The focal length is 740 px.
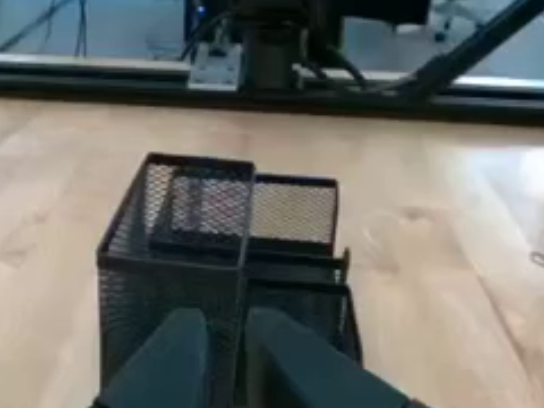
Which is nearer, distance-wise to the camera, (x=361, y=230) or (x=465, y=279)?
(x=465, y=279)

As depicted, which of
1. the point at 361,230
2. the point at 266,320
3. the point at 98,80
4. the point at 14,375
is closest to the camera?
the point at 266,320

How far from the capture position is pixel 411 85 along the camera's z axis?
751 mm

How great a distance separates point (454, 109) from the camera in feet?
2.452

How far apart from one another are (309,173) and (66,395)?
1.054 feet

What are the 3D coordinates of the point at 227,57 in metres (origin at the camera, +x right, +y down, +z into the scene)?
(-0.051, -0.162, 0.818)

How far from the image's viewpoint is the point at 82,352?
1.207ft

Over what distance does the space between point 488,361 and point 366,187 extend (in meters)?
0.220

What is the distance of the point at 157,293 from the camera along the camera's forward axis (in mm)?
264

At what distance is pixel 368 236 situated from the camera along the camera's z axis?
1.695 ft

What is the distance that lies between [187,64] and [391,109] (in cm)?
22.9

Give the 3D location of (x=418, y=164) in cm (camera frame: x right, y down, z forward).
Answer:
(11.9, -3.3, 64.1)

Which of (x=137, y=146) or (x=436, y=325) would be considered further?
(x=137, y=146)

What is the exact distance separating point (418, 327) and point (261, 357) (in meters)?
0.340

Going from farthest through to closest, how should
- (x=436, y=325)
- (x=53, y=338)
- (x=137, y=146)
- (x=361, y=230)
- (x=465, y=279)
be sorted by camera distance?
(x=137, y=146) > (x=361, y=230) > (x=465, y=279) > (x=436, y=325) > (x=53, y=338)

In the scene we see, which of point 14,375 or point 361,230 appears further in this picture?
point 361,230

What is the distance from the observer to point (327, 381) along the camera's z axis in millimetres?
81

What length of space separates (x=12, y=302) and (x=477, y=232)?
317 millimetres

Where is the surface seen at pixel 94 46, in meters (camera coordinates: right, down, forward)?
(-0.862, -0.763, 3.468)

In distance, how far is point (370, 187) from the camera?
594mm

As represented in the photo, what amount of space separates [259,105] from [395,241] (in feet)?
0.896

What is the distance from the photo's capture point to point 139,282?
10.34 inches

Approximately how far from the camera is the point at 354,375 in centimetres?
8.3
